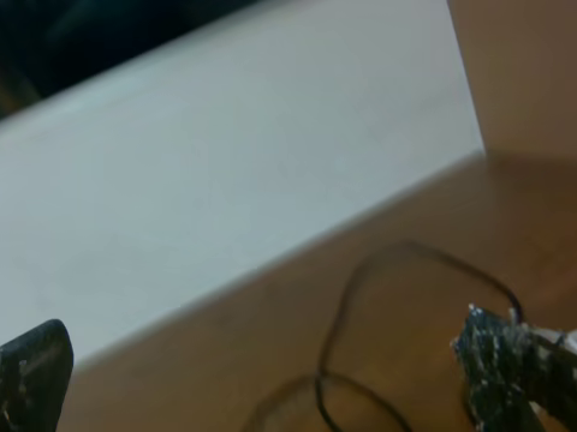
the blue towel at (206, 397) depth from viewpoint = Can't see any blue towel
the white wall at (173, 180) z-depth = 22 in
